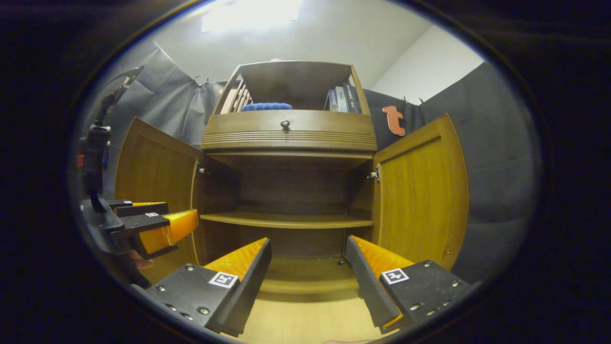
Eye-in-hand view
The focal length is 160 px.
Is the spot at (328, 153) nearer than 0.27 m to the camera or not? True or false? False
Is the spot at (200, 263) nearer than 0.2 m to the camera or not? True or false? False
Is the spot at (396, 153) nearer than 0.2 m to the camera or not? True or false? False
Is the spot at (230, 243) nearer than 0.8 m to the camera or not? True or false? True
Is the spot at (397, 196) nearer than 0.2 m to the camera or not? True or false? False
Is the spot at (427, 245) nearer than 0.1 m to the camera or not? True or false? False
